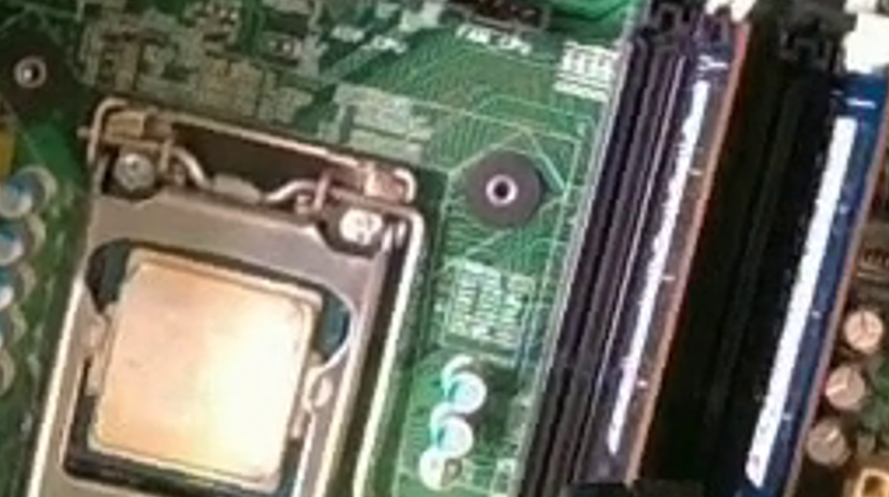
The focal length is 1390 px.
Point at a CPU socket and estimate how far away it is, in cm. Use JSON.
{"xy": [236, 309], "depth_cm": 21.1}
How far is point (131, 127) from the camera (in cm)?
20.9
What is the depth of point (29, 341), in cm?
21.2
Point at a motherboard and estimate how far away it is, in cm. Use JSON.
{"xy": [138, 204], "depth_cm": 21.0}
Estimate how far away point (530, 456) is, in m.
0.212
